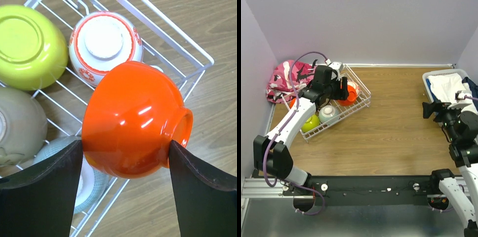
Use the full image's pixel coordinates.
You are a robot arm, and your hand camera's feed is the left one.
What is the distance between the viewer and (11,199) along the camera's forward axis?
0.06 meters

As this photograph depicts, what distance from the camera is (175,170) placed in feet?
0.38

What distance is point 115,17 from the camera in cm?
26.1

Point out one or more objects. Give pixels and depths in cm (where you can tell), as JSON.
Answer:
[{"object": "white wire dish rack", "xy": [172, 37]}, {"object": "orange bowl", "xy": [133, 118], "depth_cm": 13.1}, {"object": "tan bowl", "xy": [0, 125], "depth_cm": 23.5}, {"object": "lime-green bowl", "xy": [20, 44], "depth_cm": 24.5}, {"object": "pale teal bowl", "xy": [87, 182], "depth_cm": 25.5}]

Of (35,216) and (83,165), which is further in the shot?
(83,165)

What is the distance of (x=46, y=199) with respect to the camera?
0.09 metres

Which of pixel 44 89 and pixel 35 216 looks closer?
pixel 35 216

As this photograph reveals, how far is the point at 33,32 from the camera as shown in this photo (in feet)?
0.81

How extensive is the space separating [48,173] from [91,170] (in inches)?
6.94

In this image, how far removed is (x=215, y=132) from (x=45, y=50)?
0.32m

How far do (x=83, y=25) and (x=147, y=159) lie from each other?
207 millimetres

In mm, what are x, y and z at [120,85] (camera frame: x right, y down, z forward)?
(2, -24, 140)

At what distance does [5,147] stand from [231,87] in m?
0.40

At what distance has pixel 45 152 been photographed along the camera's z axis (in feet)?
0.86

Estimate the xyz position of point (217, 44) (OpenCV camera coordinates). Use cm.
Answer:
(19.9, -15.0, 37.3)

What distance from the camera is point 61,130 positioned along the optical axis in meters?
0.31

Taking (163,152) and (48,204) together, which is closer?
(48,204)

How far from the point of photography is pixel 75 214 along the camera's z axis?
33.5 cm
